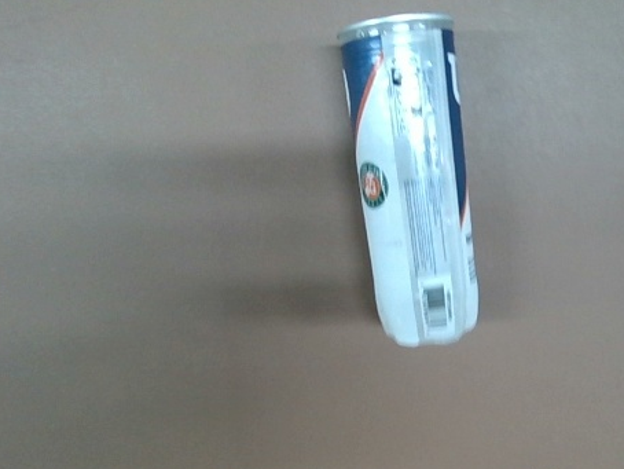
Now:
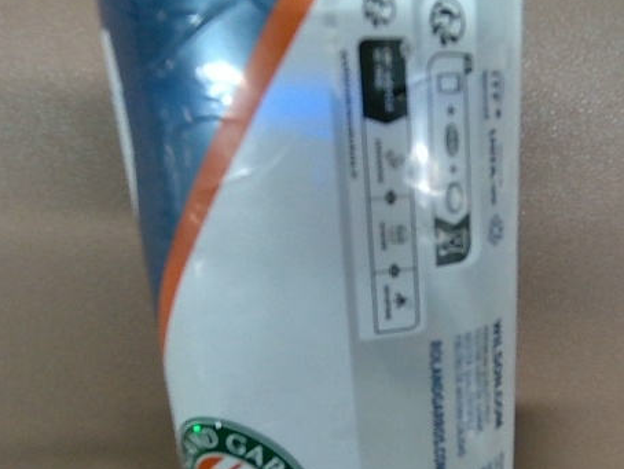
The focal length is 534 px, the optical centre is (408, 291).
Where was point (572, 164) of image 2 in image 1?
[505, 95]
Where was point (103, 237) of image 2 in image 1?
[337, 134]
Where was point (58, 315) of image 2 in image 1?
[319, 166]
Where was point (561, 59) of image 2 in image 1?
[498, 59]
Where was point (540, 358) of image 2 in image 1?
[500, 171]
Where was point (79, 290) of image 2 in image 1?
[327, 156]
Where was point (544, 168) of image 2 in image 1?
[495, 97]
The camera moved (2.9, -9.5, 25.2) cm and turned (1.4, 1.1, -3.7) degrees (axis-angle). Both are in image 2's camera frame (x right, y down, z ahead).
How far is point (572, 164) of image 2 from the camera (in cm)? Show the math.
In image 1: (505, 95)
Lens distortion: small
Corrected for the turn = (505, 95) rotated by (-1.4, -1.1, 3.7) degrees = (506, 117)
Shift in x = 506 − 572 = -66 px
Pixels from centre = 506 − 408 = 98 px
Depth = (focal length × move right − pixels from centre × move ahead) / shift = (534 × 2.9 − 98 × 25.2) / (-66) = (1548.6 − 2469.6) / (-66) = -921 / (-66) = 14.0 cm
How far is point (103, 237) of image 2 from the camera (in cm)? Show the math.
In image 1: (337, 134)
Lens distortion: small
Corrected for the turn = (337, 134) rotated by (-1.4, -1.1, 3.7) degrees = (337, 143)
Shift in x = 337 − 103 = 234 px
Pixels from centre = 337 − 408 = -71 px
Depth = (focal length × move right − pixels from centre × move ahead) / shift = (534 × 2.9 − (-71) × 25.2) / 234 = (1548.6 − (-1789.2)) / 234 = 3337.8 / 234 = 14.3 cm
